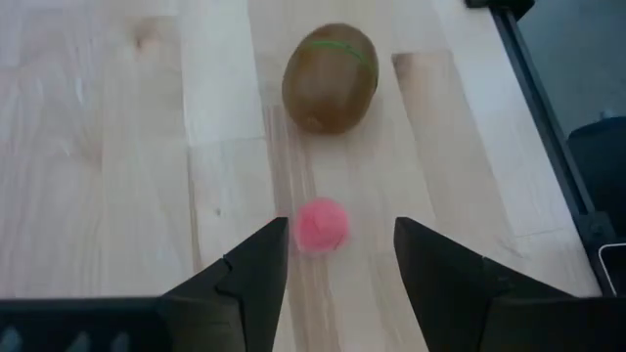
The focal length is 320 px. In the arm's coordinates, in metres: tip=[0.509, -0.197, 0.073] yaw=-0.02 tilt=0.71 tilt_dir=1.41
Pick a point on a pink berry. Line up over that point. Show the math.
Pink berry: at (321, 225)
Going straight down, the gripper lands at: (322, 254)
Offset right in the picture ≈ -0.002 m
Offset up in the picture ≈ 0.012 m
Picture right, in the arm's axes = (cos(yaw), sin(yaw)) = (cos(-0.02), sin(-0.02)) = (1.000, -0.020)
Picture up, in the arm's axes = (-sin(yaw), cos(yaw)) = (0.020, 1.000)
Move = offset right * picture right + offset up * picture up = -0.002 * (1.000, -0.020) + 0.012 * (0.020, 1.000) = (-0.002, 0.012) m
Goal = tip + move = (0.509, -0.197) + (-0.002, 0.012) = (0.507, -0.185) m
Length of the move = sqrt((-0.002)^2 + 0.012^2) = 0.012 m
Lined up before the move (within 0.02 m)? 0.012 < 0.02, so yes
